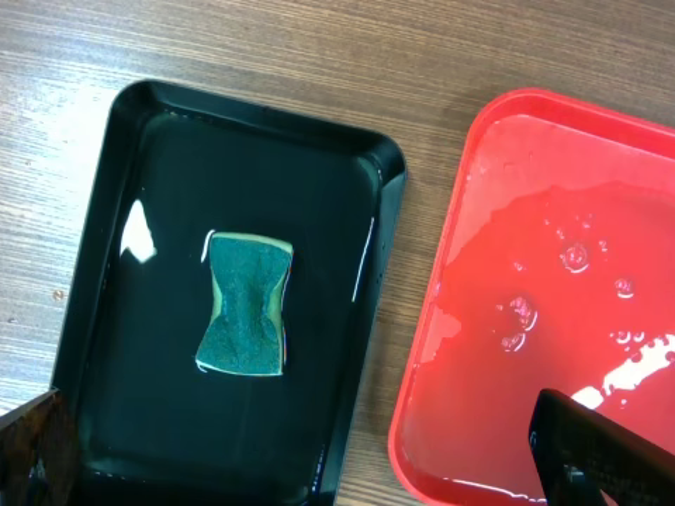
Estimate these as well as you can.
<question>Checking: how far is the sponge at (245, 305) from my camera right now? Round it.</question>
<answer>That's 11 inches.</answer>
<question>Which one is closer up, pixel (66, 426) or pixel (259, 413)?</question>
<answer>pixel (66, 426)</answer>
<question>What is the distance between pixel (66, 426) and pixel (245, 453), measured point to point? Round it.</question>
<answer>~10 inches</answer>
